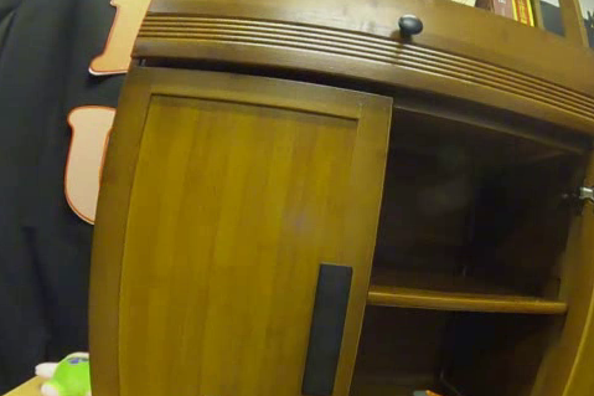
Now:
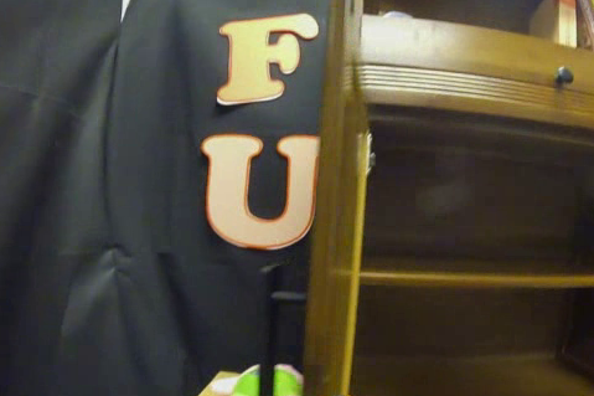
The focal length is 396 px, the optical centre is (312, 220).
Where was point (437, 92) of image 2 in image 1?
[232, 42]
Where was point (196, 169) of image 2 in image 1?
[61, 141]
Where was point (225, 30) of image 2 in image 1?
[115, 1]
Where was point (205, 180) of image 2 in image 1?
[67, 152]
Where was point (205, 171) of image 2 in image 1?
[68, 143]
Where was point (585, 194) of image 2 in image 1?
[478, 194]
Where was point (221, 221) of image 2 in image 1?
[76, 196]
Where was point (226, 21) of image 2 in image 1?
out of view
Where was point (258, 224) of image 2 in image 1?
hidden
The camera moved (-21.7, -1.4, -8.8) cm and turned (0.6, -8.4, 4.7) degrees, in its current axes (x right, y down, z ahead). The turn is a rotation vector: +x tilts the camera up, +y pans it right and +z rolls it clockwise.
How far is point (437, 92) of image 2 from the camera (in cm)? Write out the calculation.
In image 1: (232, 42)
Lens distortion: too large to triangulate
Estimated depth ≈ 47.8 cm
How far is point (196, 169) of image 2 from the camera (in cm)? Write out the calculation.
In image 1: (61, 141)
Lens distortion: too large to triangulate
Estimated depth ≈ 103.0 cm
